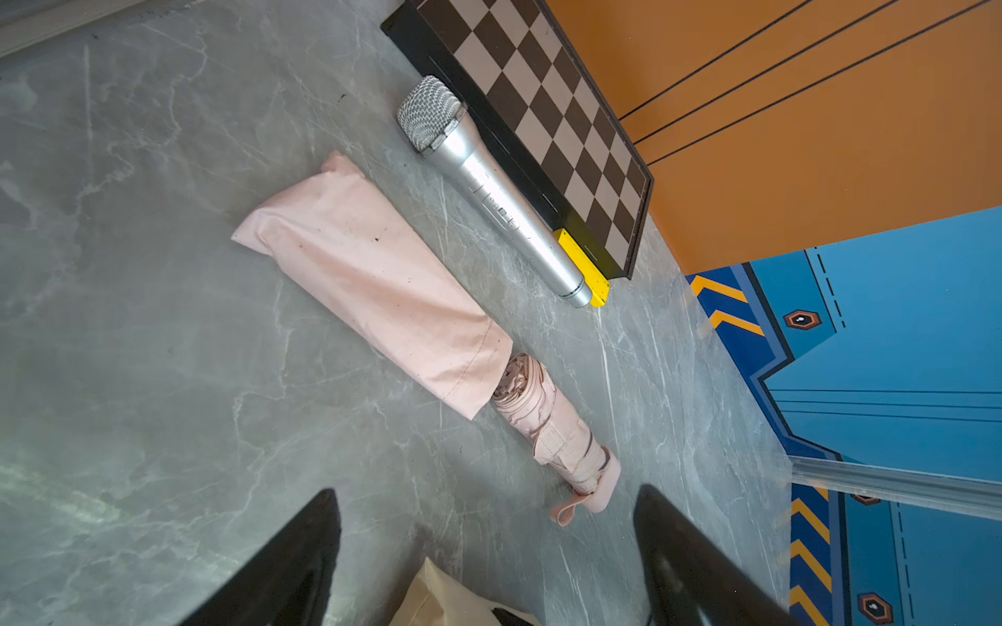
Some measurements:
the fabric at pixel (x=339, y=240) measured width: 7 cm
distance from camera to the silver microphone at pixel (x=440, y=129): 25 cm
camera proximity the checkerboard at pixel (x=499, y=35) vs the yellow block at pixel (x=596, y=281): the checkerboard
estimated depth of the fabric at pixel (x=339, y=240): 21 cm
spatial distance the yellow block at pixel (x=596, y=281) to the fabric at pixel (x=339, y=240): 27 cm
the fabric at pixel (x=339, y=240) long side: 18 cm
